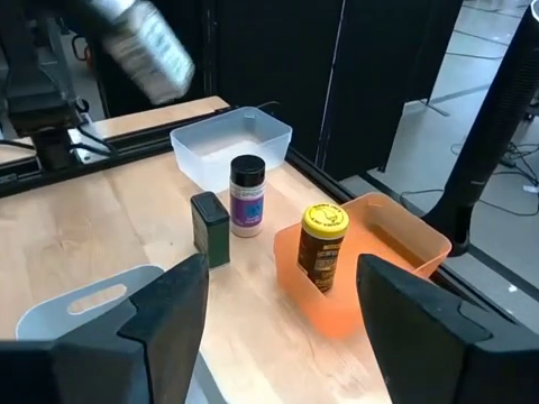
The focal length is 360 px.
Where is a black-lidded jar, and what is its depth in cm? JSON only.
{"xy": [247, 164], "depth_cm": 46.5}
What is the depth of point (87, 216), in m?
0.543
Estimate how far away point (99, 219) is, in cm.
53.7
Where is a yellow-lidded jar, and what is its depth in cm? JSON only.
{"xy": [325, 223], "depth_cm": 38.3}
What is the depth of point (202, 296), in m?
0.096
